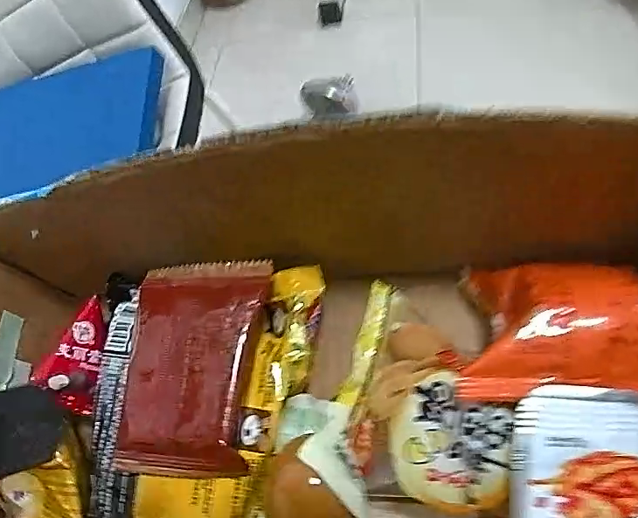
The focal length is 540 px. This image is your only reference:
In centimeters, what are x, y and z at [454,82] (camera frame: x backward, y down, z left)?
(-118.3, -42.1, -30.0)

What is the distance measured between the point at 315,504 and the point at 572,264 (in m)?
0.123

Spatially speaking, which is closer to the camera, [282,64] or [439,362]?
[439,362]

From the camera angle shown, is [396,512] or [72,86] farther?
[72,86]

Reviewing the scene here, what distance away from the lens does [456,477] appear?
0.510ft

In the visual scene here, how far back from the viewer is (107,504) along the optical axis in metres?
0.203

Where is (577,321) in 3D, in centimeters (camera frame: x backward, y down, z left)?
(-15.1, 1.6, -7.9)

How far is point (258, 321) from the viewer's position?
205mm

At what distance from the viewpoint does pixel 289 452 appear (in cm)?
18.0

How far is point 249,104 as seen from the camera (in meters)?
1.352

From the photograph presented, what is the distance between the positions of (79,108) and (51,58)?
0.582 ft

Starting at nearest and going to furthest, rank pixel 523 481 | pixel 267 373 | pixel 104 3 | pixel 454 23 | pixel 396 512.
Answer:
1. pixel 523 481
2. pixel 396 512
3. pixel 267 373
4. pixel 104 3
5. pixel 454 23

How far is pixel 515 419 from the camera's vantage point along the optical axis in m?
0.148

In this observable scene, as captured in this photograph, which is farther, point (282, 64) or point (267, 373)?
point (282, 64)

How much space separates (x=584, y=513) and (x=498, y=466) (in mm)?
31

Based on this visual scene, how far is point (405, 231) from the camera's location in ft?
0.645

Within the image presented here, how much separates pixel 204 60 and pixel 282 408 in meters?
1.507

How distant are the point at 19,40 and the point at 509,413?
925mm

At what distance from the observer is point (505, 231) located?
186mm

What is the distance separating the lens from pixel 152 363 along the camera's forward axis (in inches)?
8.24

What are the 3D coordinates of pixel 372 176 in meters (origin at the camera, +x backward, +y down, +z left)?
(-0.171, -0.027, -0.017)

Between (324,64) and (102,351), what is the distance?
1.234 m

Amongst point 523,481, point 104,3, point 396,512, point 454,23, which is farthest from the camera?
point 454,23
